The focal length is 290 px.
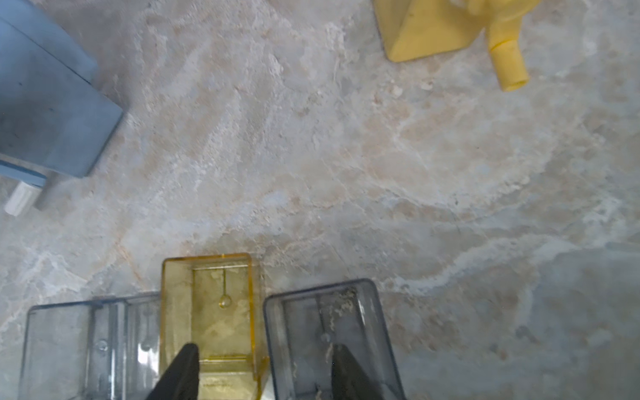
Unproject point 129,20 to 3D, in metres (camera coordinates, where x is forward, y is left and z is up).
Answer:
(0.181, 0.135, 0.120)

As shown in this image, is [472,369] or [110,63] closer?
[472,369]

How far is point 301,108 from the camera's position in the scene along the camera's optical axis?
0.569 ft

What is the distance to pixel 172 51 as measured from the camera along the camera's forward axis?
17.8 cm

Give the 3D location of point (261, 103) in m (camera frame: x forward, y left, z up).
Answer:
(0.173, 0.037, 0.056)

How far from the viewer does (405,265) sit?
0.526ft

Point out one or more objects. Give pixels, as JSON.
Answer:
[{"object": "yellow tray", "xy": [215, 294]}]

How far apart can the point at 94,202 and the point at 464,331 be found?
219 mm

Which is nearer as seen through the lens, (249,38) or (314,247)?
(314,247)

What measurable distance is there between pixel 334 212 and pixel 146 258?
4.44 inches

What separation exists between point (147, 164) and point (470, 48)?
204 mm

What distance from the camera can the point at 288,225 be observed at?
0.161 metres

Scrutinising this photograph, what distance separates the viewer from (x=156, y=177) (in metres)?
0.163

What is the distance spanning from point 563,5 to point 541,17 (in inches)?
0.52

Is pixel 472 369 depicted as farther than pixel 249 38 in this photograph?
No

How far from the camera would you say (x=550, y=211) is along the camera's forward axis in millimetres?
168

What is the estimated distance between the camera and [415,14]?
0.142 metres

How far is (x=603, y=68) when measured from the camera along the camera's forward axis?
7.21 inches
